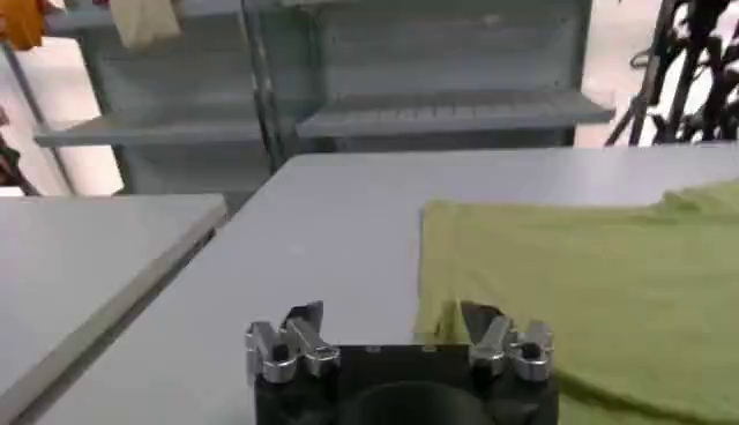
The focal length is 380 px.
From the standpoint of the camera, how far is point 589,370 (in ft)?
0.822

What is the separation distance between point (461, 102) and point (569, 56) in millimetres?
425

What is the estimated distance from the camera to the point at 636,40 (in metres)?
1.267

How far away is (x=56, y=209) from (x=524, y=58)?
1368mm

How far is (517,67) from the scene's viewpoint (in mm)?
1333

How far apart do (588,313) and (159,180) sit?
1805 millimetres

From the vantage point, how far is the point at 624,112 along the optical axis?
4.481ft

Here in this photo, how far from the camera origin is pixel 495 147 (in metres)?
1.443

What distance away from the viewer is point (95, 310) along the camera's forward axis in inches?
13.73

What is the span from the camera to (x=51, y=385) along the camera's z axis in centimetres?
30.5

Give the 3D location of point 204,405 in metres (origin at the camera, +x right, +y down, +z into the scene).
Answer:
(-0.111, 0.126, 0.253)

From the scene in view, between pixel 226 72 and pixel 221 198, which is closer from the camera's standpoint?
pixel 221 198

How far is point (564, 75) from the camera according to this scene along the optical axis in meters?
1.325

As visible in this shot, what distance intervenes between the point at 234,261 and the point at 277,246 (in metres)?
0.049

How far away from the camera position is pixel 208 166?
163.0 centimetres

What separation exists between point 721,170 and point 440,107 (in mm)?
802

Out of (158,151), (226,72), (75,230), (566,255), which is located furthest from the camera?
(158,151)

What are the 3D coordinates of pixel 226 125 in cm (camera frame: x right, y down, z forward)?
(-47.2, -30.3, 125.0)

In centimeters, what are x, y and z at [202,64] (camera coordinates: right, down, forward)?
(-65.5, -59.7, 147.7)

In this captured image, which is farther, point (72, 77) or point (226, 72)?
point (72, 77)

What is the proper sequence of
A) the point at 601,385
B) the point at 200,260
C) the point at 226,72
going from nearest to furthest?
the point at 601,385 < the point at 200,260 < the point at 226,72

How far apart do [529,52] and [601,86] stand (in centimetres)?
29.1

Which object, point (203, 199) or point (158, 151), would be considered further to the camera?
point (158, 151)
